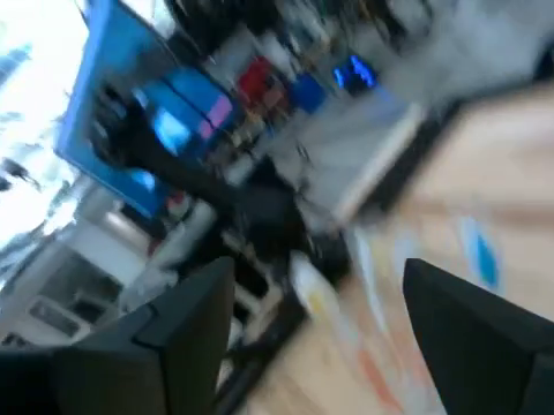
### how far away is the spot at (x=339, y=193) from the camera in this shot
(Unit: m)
3.22 meters

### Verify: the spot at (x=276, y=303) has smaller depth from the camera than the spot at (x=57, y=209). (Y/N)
Y

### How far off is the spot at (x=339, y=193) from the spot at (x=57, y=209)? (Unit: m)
3.15 meters

